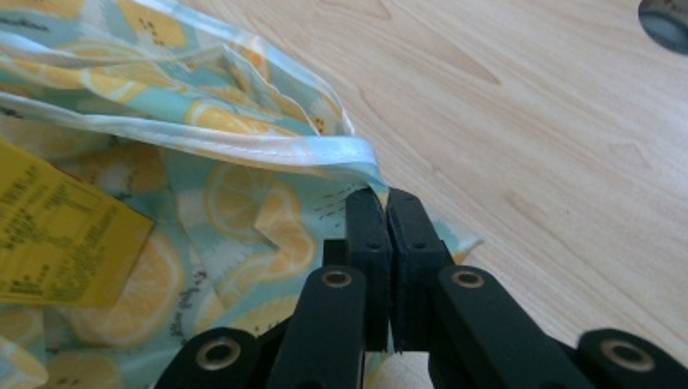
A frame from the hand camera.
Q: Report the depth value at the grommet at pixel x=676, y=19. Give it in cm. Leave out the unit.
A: 21.7
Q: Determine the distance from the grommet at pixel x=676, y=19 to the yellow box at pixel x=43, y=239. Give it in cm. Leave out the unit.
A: 32.8
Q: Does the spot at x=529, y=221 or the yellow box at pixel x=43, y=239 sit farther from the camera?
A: spot at x=529, y=221
